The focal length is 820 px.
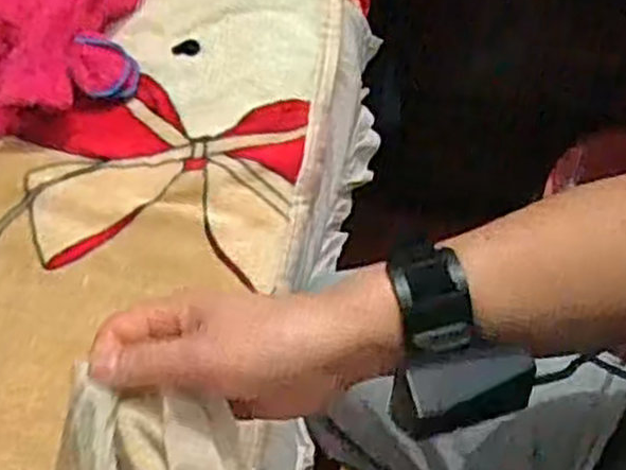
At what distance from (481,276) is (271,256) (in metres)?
0.27

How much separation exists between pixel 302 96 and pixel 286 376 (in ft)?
1.16

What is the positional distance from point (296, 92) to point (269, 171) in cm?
8.1

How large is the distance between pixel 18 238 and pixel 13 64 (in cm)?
13.6

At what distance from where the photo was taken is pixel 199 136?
2.220 feet

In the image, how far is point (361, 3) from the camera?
78.5 cm

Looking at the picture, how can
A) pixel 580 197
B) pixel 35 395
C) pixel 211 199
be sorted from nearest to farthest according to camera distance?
pixel 580 197 < pixel 35 395 < pixel 211 199

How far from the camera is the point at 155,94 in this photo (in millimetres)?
697

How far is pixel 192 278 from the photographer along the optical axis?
62.7 cm

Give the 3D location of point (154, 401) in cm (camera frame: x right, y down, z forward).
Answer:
(-7.3, 8.0, 41.6)

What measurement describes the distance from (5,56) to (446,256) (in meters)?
0.42

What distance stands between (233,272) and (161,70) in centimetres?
18.9

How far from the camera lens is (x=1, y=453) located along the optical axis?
565 millimetres

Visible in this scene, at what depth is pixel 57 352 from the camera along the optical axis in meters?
0.59

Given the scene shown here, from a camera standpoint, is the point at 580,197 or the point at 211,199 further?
the point at 211,199

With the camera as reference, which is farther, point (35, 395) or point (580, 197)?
point (35, 395)

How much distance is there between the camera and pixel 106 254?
2.024 feet

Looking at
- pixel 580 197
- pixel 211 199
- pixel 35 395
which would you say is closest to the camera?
pixel 580 197

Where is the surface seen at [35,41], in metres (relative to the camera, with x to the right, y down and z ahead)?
(-0.208, -0.149, 0.677)

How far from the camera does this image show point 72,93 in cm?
66.9

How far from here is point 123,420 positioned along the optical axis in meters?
0.42

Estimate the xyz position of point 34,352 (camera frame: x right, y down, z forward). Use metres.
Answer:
(-0.181, 0.078, 0.592)
